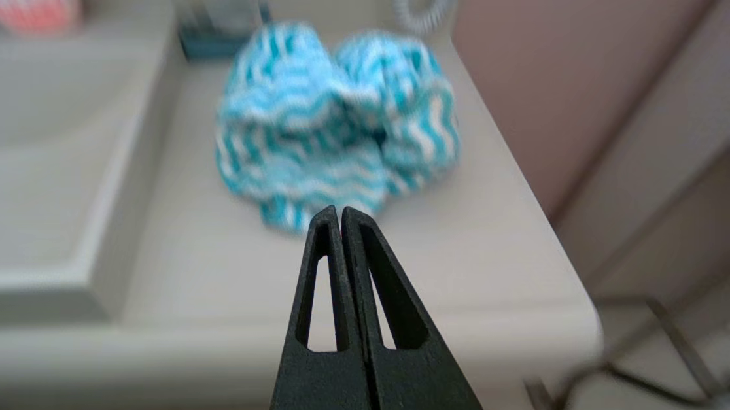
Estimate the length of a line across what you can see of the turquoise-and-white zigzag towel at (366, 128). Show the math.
Real size ≈ 21.0 cm
Edge pixels: (218, 128), (456, 128)
Apparent size = 456 - 218 = 238 px
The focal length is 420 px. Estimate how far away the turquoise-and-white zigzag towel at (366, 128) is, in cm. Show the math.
Distance from the camera = focal length * real size / apparent size = 420 * 21.0 / 238 = 37.1 cm
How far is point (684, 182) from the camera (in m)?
0.589
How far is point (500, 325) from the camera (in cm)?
32.9
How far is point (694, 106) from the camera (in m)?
0.564
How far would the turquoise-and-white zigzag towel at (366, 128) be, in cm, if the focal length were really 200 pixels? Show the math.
Distance from the camera = focal length * real size / apparent size = 200 * 21.0 / 238 = 17.6 cm
